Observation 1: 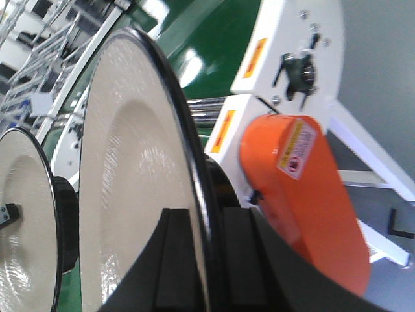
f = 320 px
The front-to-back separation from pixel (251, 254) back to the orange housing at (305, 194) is 379 mm.
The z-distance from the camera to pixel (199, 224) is 99 mm.
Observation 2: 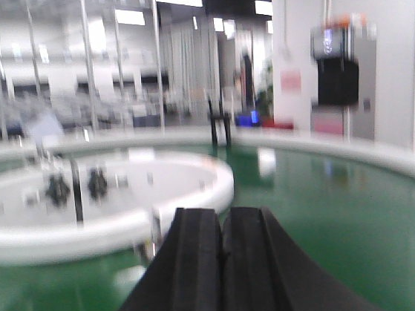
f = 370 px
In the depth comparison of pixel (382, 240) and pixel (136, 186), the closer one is pixel (382, 240).
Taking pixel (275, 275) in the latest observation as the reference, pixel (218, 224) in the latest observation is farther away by 21 mm.
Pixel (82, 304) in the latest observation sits 476 mm from the camera.
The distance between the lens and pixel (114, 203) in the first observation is 226 mm.
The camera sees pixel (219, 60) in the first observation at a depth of 814 mm.
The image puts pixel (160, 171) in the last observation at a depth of 1136 mm.
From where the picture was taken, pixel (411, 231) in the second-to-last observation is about 1146 mm away.
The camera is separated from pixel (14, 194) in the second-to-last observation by 388 mm.
